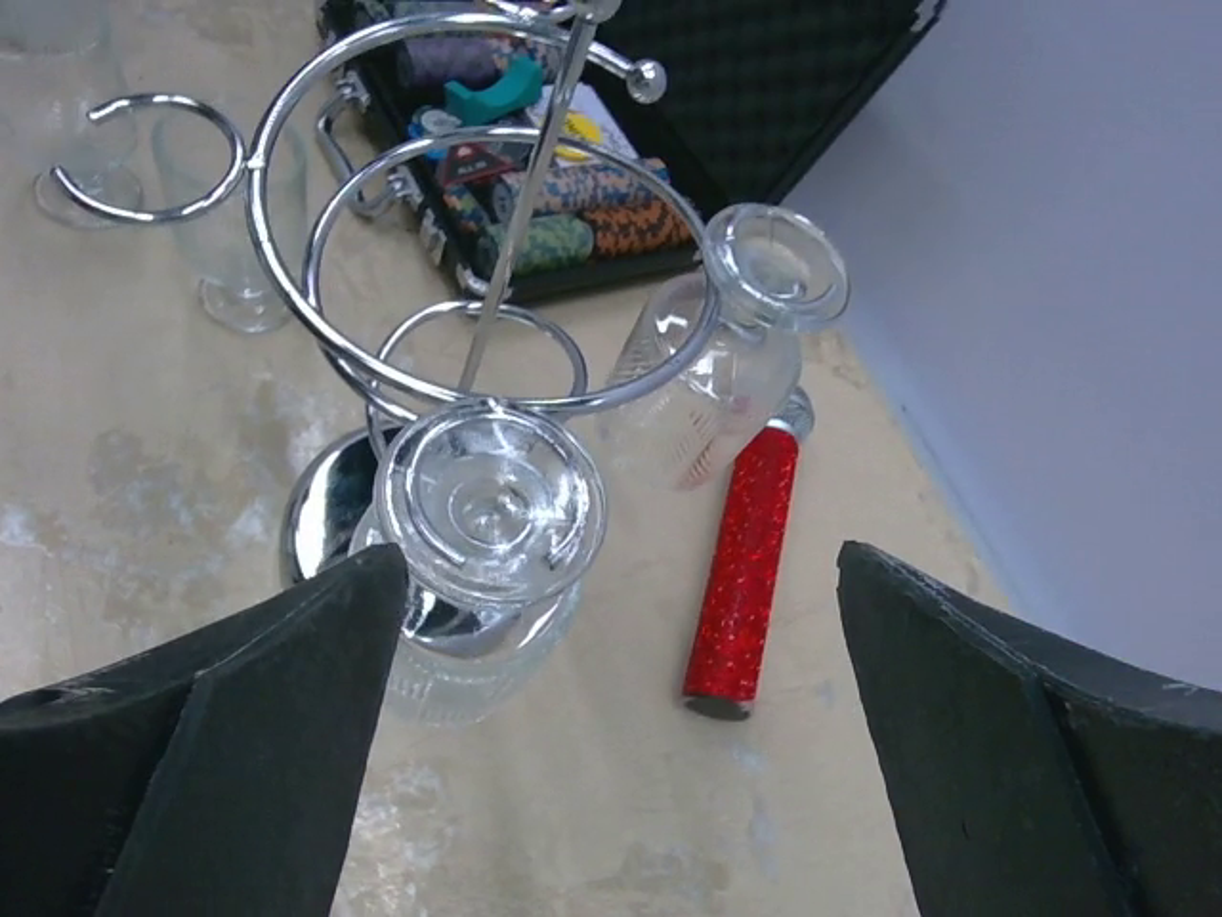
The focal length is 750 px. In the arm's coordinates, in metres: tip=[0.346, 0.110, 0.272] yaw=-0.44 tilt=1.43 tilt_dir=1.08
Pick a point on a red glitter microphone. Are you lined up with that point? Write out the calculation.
Red glitter microphone: at (728, 654)
Spot straight below the gripper: (453, 775)
Gap right in the picture ≈ 0.137 m
Gap up in the picture ≈ 0.064 m
Picture right, in the arm's axes = (cos(yaw), sin(yaw)) = (cos(-0.44), sin(-0.44)) = (0.905, -0.426)
Picture up, in the arm's axes = (-sin(yaw), cos(yaw)) = (0.426, 0.905)
Move = gap right × picture right + gap up × picture up = 0.137 × (0.905, -0.426) + 0.064 × (0.426, 0.905) = (0.151, 0.000) m
New position = tip + move = (0.346, 0.110) + (0.151, 0.000) = (0.497, 0.110) m
Length of the move = √(0.151² + 0.000²) = 0.151 m
Lined up (within 0.02 m)? 0.151 ≥ 0.02, so no
